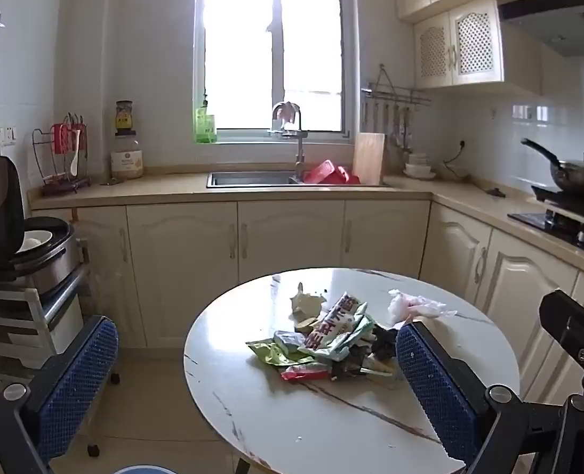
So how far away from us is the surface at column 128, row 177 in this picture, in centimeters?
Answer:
around 176.6 cm
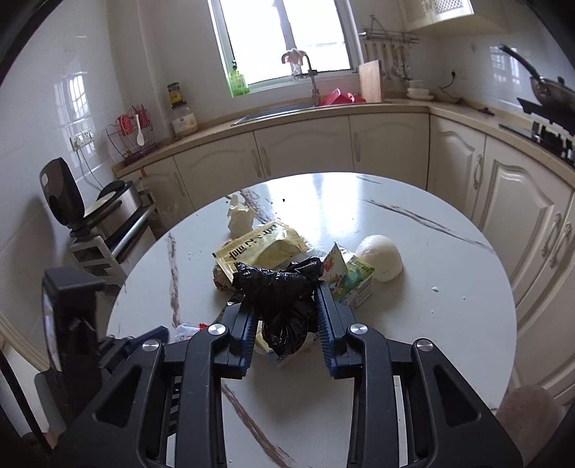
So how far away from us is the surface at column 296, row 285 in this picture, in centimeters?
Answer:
around 10.9 cm
